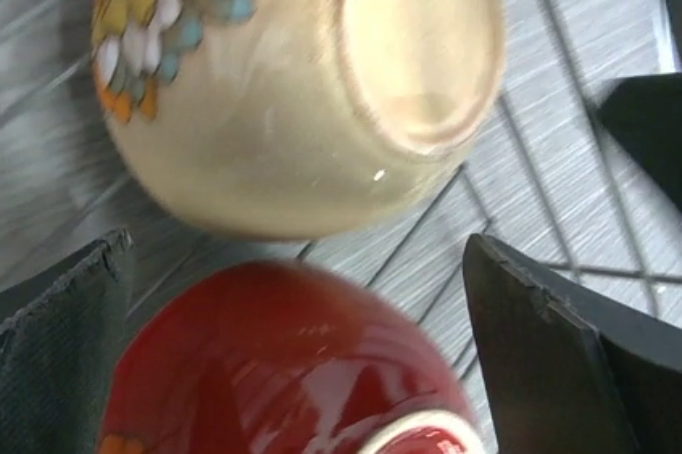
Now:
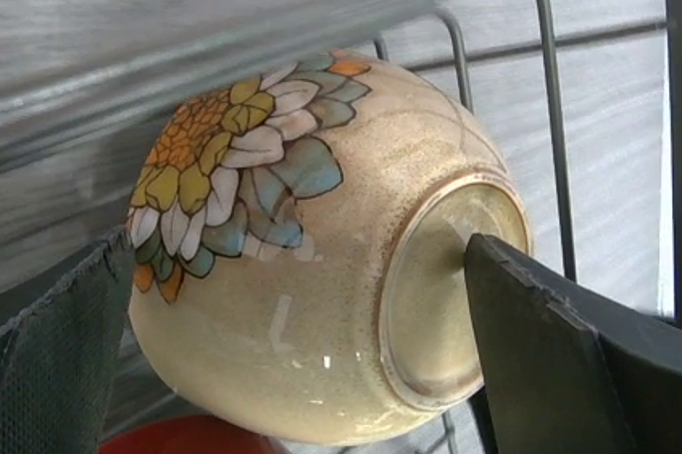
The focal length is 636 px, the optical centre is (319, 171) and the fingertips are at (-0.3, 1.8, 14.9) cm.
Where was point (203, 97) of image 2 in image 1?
out of view
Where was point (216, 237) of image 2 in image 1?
[174, 35]
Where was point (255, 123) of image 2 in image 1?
out of view
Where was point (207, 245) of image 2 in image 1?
[168, 47]
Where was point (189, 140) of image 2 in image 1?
out of view
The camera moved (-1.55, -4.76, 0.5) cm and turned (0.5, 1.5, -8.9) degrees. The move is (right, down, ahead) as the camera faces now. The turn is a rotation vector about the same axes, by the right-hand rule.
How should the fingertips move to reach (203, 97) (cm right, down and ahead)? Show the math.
In image 1: out of view, so can't triangulate
Depth ≈ 16.1 cm
Right of the camera = (x − centre x) × depth / focal length = (203 − 319) × 16.1 / 636 = -2.9 cm
Down from the camera = (y − centre y) × depth / focal length = (97 − 171) × 16.1 / 636 = -1.9 cm
From the fingertips = (right, down, depth) − fingertips = (-2.9, -1.9, 16.1) − (-0.3, 1.8, 14.9) = (-2.6, -3.7, 1.2) cm
Between the fingers? no
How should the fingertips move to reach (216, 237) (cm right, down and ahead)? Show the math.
In image 1: (174, 35)
Lens distortion: small
Without the rotation = (174, 35) rotated by (-0.5, -1.5, 8.9) degrees = (179, 18)
Shift in y = 18 − 237 = -219 px
Pixels from centre = 18 − 171 = -153 px
Depth = (focal length × move down − pixels from centre × move ahead) / shift = (636 × (-4.76) − (-153) × 0.5) / (-219) = (-3027.36 − (-76.5)) / (-219) = -2950.86 / (-219) = 13.5 cm
Right of the camera = (x − centre x) × depth / focal length = (216 − 319) × 13.5 / 636 = -2.2 cm
Down from the camera = (y − centre y) × depth / focal length = (237 − 171) × 13.5 / 636 = 1.4 cm
From the fingertips = (right, down, depth) − fingertips = (-2.2, 1.4, 13.5) − (-0.3, 1.8, 14.9) = (-1.9, -0.4, -1.4) cm
Between the fingers? maybe
